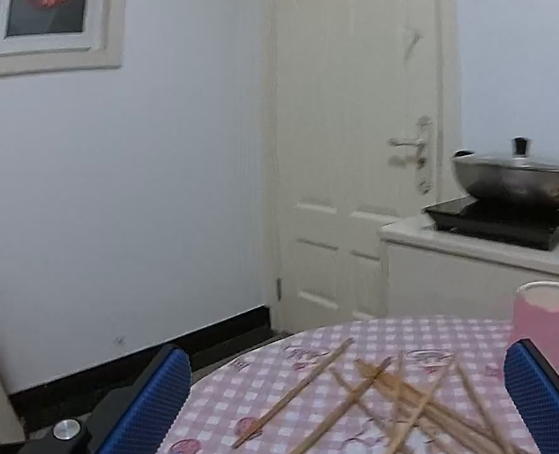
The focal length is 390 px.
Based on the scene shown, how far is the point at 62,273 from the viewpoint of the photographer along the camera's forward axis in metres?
1.356

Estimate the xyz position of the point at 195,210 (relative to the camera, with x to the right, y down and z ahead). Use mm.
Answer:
(-368, -72, 1692)

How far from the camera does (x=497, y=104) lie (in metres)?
0.980

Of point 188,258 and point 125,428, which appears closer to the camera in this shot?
point 125,428

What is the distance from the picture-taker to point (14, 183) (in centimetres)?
120.0

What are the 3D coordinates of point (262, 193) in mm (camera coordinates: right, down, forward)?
(-84, -159, 1891)

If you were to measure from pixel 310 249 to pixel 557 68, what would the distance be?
1.212m

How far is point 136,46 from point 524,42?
138.8cm

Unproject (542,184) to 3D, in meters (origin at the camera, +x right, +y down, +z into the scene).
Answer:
(0.492, -0.085, 0.623)

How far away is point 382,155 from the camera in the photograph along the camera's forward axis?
1331 mm

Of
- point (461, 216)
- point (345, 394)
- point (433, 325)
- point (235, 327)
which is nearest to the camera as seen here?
point (345, 394)

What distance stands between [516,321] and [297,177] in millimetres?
1400

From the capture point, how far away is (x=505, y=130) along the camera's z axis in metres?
0.978

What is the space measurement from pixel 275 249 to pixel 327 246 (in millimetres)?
343

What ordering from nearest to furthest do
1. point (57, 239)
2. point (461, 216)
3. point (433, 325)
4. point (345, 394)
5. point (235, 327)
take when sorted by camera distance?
1. point (345, 394)
2. point (433, 325)
3. point (461, 216)
4. point (57, 239)
5. point (235, 327)

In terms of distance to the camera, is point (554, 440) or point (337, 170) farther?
point (337, 170)

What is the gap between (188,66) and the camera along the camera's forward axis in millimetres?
1552

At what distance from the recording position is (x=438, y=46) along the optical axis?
1.079m

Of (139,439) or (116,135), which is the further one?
(116,135)

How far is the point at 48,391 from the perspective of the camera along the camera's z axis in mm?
1323

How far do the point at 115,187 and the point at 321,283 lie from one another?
3.125 ft

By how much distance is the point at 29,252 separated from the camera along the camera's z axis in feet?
4.142

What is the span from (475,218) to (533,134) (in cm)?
47.6
